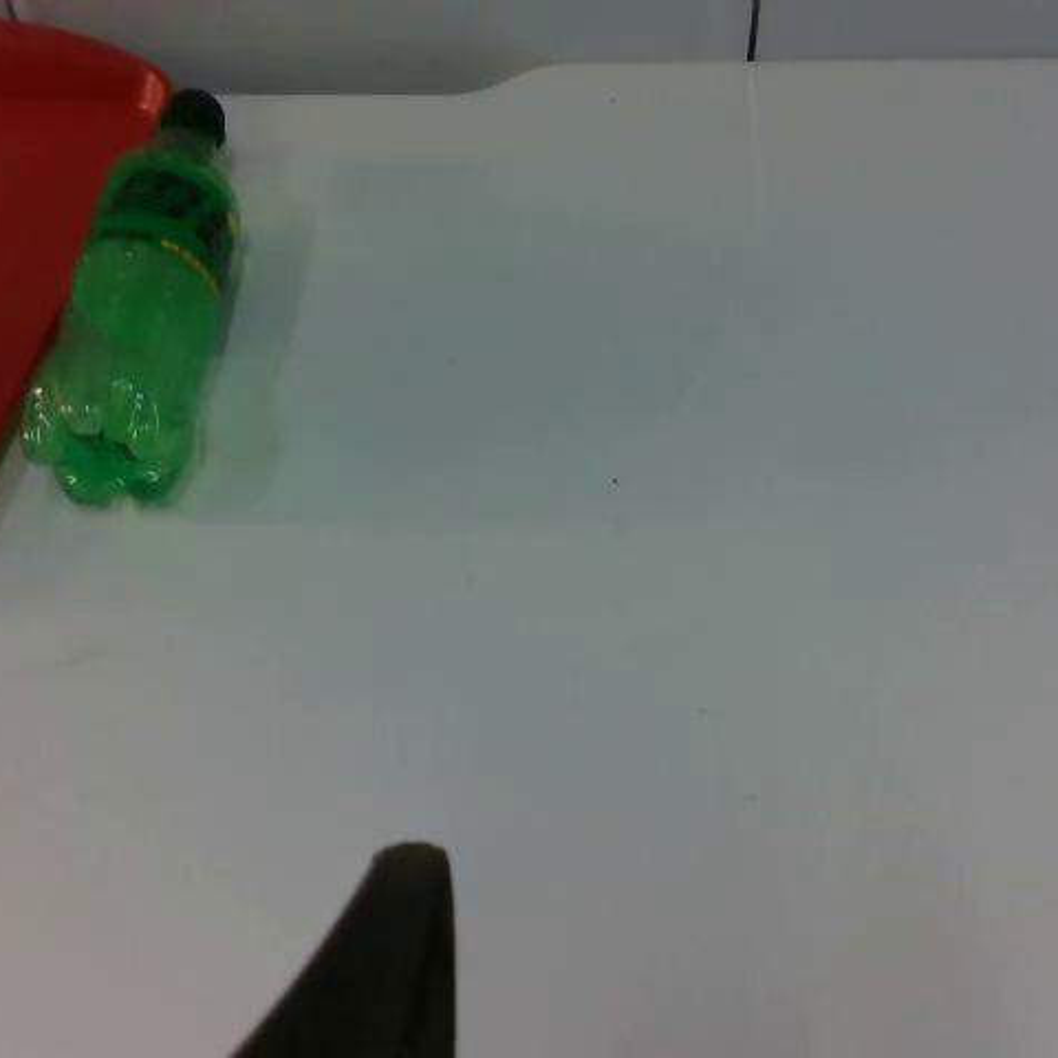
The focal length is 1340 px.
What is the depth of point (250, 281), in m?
0.62
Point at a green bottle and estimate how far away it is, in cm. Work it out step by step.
Location: (120, 386)
Edges: (74, 283), (220, 315)
Size in the image = sqrt((220 - 74)**2 + (315 - 283)**2) = 149 px
Real size ~ 5.9 cm
Distance from the camera = focal length * real size / size in the image = 1340 * 5.9 / 149 = 53.1 cm
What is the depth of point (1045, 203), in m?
0.64
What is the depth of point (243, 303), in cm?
61.5
